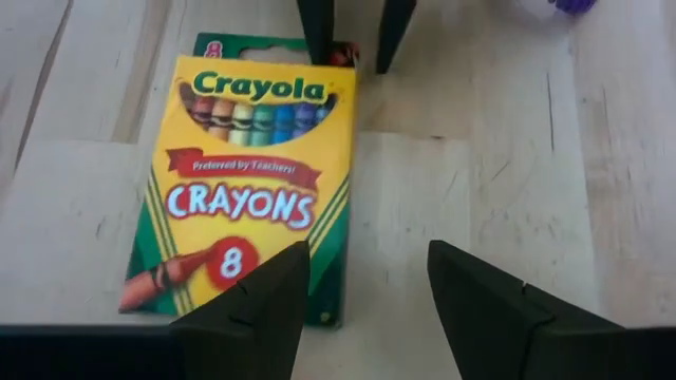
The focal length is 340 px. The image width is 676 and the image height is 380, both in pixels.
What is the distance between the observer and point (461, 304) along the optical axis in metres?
0.085

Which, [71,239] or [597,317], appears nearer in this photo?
[597,317]

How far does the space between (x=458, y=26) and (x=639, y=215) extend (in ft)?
0.345

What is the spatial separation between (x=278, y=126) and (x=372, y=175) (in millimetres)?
40

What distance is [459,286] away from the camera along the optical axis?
8.5 centimetres

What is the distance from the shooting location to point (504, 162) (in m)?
0.134

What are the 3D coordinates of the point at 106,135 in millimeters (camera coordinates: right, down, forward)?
(-93, -23, 134)

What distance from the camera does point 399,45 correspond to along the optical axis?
0.481ft

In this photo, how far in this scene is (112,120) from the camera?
0.444 feet

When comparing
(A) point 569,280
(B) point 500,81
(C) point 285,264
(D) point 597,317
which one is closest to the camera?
(D) point 597,317

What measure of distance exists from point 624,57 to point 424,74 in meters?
0.089

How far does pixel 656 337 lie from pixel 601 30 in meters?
0.164

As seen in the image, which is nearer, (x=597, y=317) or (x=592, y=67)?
(x=597, y=317)

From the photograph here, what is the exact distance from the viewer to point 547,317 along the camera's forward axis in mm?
61

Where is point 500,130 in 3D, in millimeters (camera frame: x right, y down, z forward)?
(64, -25, 138)

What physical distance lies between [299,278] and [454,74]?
0.356ft

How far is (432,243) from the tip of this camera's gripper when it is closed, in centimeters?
1.9

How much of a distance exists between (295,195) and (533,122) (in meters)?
0.101

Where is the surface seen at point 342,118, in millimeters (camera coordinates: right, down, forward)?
(1, -28, 127)

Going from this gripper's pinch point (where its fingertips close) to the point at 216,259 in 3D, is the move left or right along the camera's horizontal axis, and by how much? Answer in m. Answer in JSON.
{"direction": "left", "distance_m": 0.052}

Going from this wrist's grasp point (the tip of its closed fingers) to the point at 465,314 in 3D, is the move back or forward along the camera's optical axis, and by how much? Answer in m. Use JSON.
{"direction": "back", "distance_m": 0.027}

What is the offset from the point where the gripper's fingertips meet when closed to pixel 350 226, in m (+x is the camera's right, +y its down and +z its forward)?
(-0.007, -0.007, 0.017)

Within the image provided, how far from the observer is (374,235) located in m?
0.126

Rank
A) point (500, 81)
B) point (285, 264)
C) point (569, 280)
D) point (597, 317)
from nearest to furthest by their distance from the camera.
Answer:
point (597, 317)
point (285, 264)
point (569, 280)
point (500, 81)

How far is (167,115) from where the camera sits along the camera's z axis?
0.418 ft

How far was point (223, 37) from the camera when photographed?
14.5 centimetres

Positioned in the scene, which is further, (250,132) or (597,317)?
(250,132)
